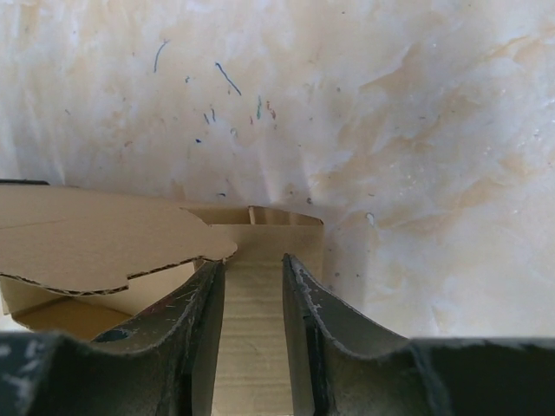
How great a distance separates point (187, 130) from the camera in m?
0.215

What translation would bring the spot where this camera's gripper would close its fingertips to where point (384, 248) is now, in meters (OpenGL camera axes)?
(0.057, 0.004, -0.018)

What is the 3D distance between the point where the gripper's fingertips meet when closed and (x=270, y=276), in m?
0.020

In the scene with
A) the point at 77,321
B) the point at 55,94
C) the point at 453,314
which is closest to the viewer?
the point at 453,314

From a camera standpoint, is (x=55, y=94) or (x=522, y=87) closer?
(x=522, y=87)

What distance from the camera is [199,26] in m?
0.202

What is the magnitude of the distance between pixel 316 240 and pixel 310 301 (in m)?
0.080

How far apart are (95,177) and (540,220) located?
26.1cm

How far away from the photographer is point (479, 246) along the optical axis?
0.148 m

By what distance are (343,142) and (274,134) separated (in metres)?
0.036

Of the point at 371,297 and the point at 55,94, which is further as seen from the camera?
the point at 55,94

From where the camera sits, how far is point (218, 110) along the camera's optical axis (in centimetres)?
20.3

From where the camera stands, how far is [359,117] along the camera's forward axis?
0.165m

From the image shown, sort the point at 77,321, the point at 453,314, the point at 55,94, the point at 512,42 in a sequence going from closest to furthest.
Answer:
the point at 512,42, the point at 453,314, the point at 77,321, the point at 55,94

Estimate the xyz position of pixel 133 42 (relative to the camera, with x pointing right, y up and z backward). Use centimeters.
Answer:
(-9.0, 10.3, -23.0)

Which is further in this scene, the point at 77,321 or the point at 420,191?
the point at 77,321

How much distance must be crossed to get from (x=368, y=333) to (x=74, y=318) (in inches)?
9.41

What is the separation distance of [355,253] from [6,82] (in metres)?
0.332

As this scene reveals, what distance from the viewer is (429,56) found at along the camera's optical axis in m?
0.148

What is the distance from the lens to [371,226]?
168mm

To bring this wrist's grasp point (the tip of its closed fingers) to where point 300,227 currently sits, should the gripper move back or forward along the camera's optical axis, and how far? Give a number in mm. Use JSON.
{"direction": "forward", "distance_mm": 24}

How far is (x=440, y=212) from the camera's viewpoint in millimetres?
153

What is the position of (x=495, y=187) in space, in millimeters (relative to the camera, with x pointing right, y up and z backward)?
(81, 8, -142)

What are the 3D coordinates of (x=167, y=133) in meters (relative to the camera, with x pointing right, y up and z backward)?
(-0.066, 0.045, -0.224)

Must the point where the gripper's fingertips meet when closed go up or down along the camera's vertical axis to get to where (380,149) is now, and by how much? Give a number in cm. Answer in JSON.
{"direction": "up", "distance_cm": 4.6}

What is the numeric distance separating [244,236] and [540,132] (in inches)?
4.56

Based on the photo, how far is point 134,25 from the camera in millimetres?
227
